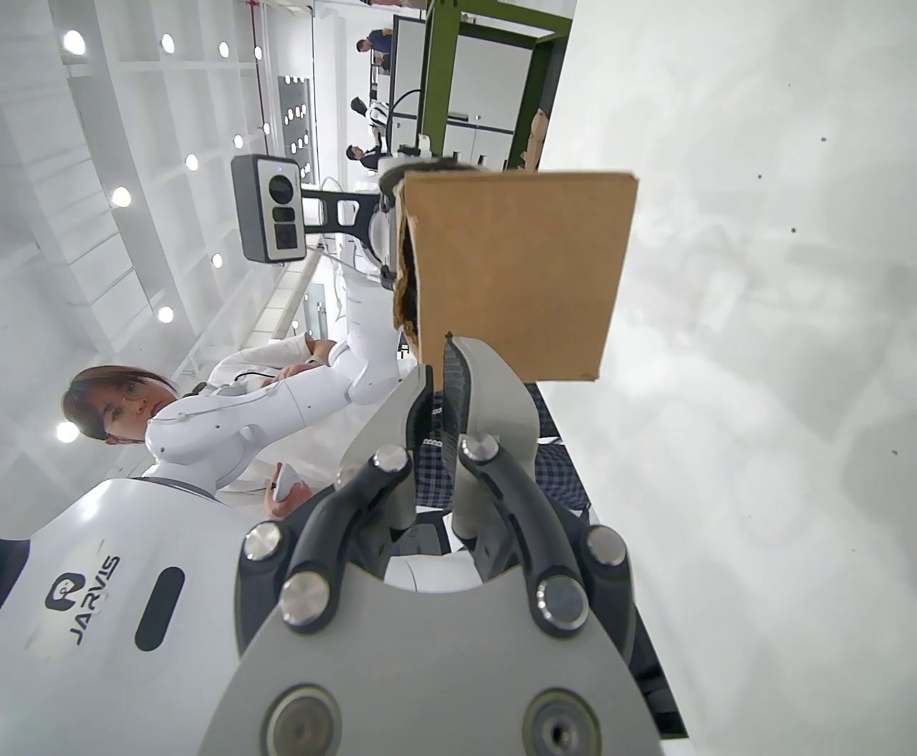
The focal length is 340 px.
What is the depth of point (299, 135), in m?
5.714
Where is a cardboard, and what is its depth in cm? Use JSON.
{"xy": [517, 260], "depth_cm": 12.1}
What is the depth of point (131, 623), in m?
0.263
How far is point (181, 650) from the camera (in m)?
0.276
